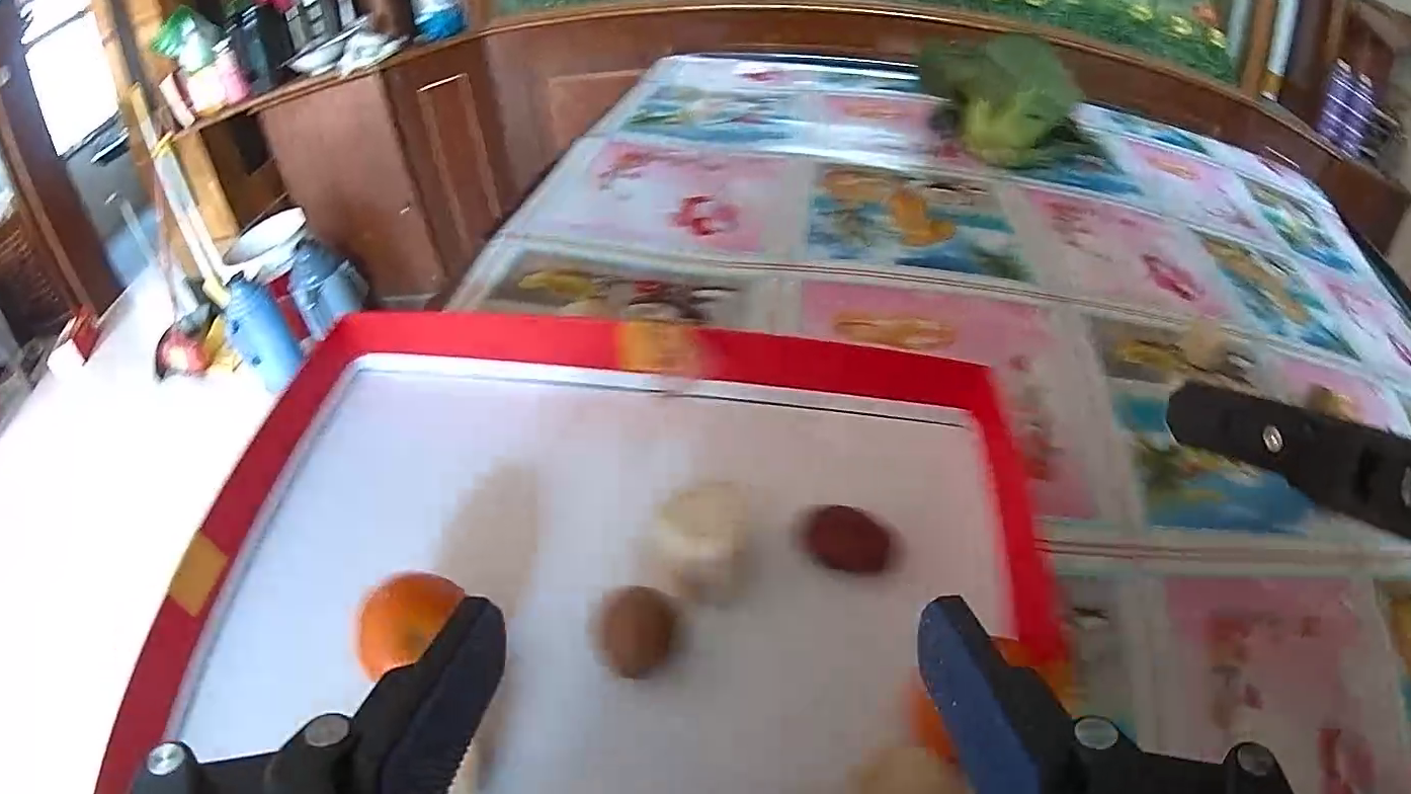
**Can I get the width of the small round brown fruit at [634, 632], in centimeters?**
Approximately 2.2 centimeters.

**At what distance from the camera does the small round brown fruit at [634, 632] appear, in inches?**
Approximately 6.0 inches.

